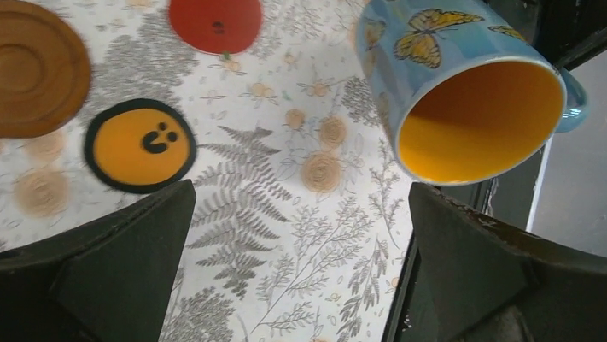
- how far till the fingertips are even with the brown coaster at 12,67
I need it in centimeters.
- About 14.9 cm
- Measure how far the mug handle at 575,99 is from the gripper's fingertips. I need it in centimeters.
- About 17.7 cm
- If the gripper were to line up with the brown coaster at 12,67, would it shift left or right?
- Left
